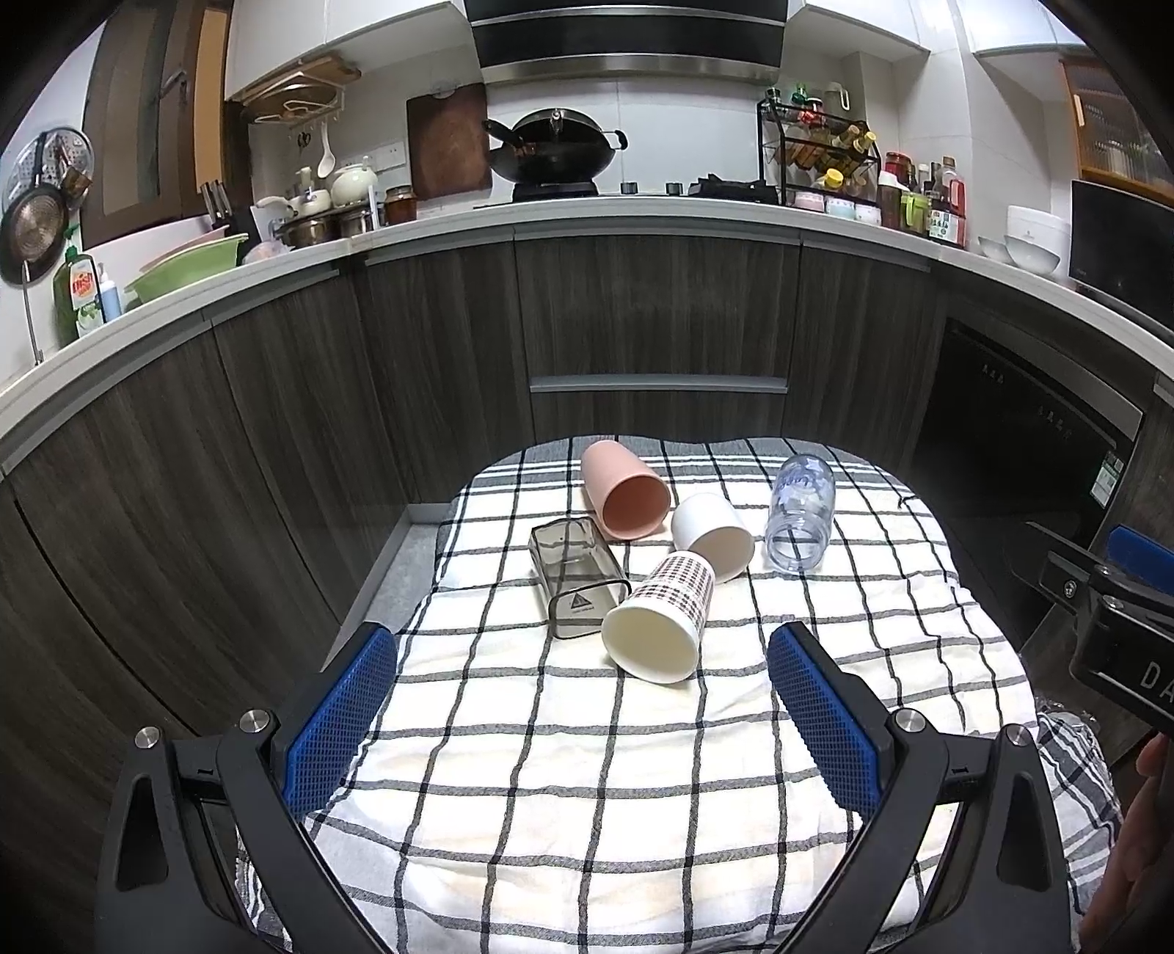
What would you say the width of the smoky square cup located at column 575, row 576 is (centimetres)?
Around 6.8 cm

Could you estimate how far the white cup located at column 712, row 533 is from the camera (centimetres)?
Around 36.9 cm

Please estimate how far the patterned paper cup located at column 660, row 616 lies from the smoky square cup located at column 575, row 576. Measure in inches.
Around 3.6 in

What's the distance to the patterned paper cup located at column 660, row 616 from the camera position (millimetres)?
Around 290 mm

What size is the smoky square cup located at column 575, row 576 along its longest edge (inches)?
Around 4.2 in

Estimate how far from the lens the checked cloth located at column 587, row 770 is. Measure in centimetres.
Around 26.3 cm

